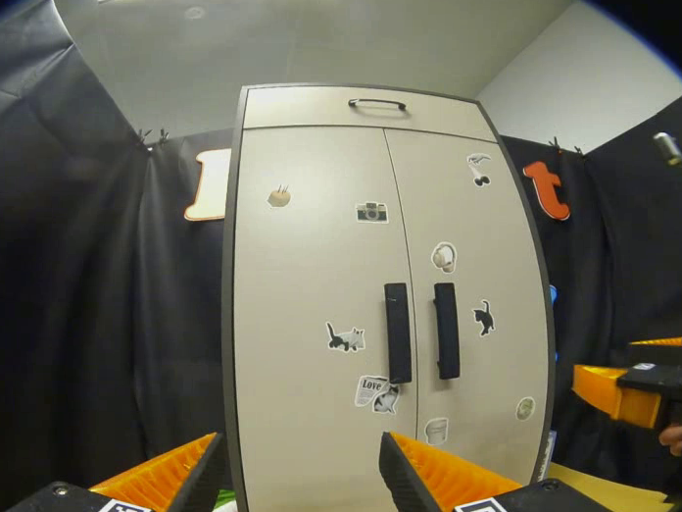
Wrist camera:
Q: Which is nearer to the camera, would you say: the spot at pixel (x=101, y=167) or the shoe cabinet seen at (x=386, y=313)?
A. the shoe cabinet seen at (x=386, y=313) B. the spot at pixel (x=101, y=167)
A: A. the shoe cabinet seen at (x=386, y=313)
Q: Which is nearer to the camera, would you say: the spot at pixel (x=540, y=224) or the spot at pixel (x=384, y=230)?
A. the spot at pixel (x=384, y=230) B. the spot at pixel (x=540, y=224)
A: A. the spot at pixel (x=384, y=230)
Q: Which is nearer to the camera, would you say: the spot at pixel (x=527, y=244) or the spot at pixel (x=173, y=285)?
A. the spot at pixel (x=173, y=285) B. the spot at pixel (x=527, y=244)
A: B. the spot at pixel (x=527, y=244)
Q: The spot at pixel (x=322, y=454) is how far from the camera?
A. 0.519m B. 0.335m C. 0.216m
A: B. 0.335m
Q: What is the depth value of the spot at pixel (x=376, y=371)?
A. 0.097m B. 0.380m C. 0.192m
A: B. 0.380m
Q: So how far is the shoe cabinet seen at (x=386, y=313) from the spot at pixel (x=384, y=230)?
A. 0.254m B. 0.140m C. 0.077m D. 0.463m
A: B. 0.140m
